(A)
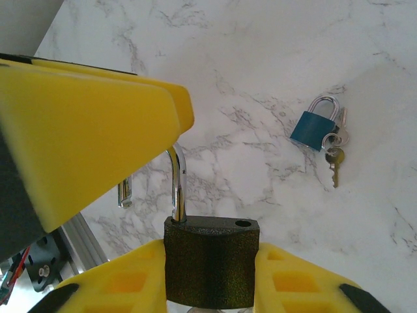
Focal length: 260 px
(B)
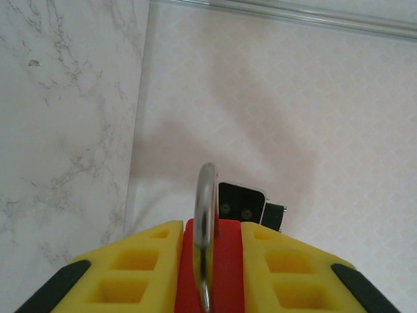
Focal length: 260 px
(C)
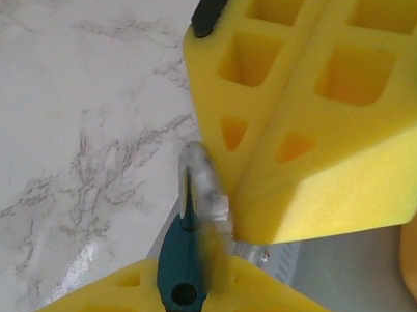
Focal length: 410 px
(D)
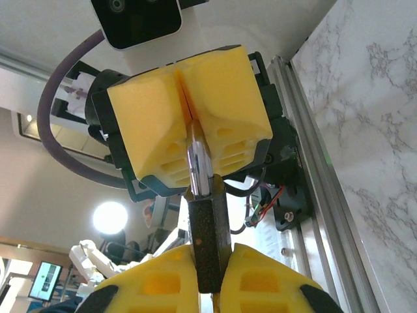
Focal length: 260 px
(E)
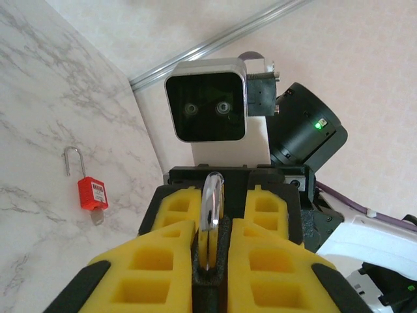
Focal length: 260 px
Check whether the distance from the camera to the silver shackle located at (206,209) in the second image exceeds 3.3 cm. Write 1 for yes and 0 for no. 1
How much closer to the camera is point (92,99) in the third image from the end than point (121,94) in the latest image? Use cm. 43.8 cm
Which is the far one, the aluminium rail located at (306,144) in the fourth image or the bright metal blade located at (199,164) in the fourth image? the aluminium rail
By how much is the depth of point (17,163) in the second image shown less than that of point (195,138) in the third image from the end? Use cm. 19.9 cm
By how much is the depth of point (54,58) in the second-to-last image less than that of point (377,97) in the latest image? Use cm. 12.1 cm
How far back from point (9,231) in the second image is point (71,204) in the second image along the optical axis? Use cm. roughly 10.5 cm
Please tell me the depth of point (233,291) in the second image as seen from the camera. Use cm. roughly 6.6 cm
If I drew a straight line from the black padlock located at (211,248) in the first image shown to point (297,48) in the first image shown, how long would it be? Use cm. roughly 20.0 cm
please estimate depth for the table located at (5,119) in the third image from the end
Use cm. roughly 25.1 cm
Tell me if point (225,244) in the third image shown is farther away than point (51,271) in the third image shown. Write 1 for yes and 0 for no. 0
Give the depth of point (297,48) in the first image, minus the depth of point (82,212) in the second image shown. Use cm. -11.0 cm
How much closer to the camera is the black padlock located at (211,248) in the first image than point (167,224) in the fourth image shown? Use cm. 238.0 cm
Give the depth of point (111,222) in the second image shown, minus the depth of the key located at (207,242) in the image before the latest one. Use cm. 41.3 cm
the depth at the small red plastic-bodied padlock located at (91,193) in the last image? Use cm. roughly 37.5 cm
